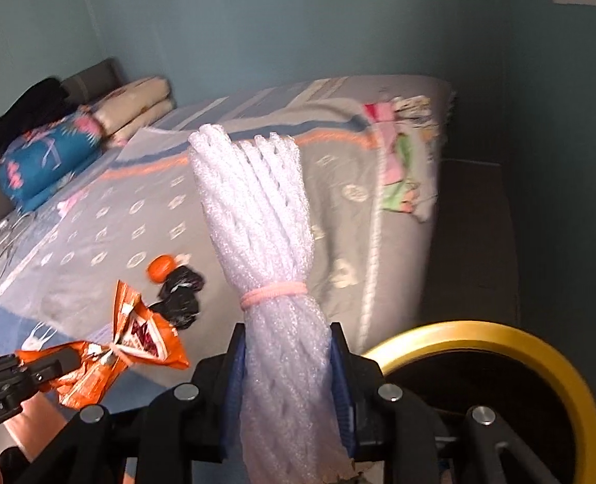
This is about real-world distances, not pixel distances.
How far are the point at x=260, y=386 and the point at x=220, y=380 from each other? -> 1.8 centimeters
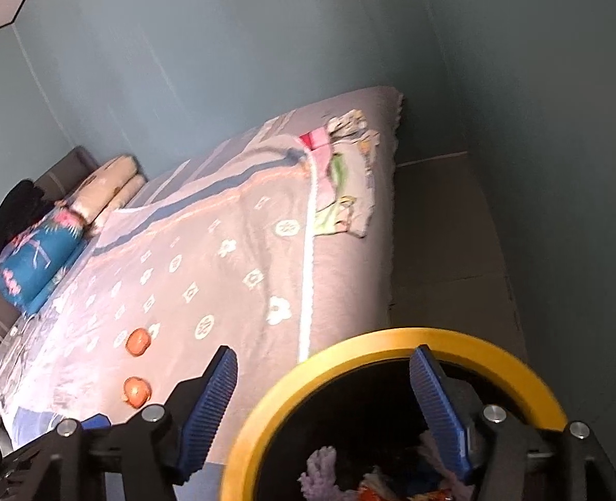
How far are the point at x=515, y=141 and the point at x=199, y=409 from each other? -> 70.0 centimeters
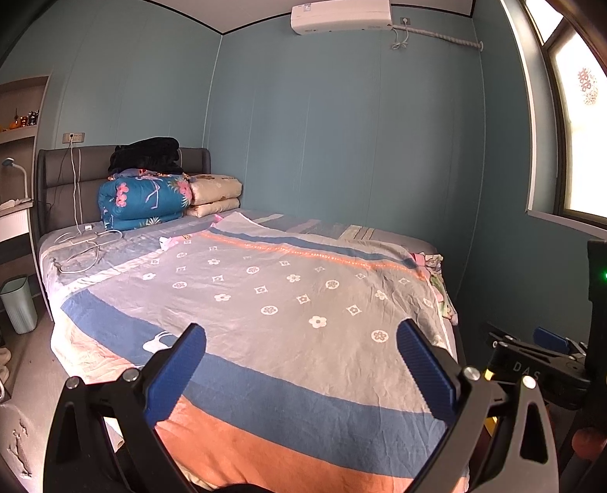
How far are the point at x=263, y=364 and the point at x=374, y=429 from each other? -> 24.5 centimeters
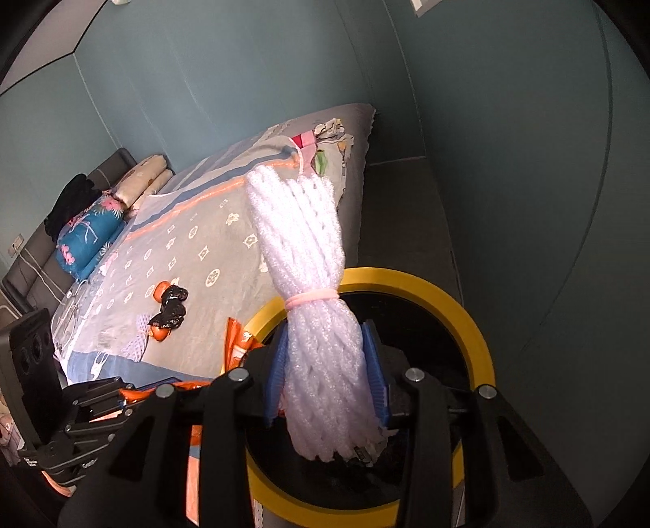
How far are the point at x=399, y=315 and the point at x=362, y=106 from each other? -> 138.3 centimeters
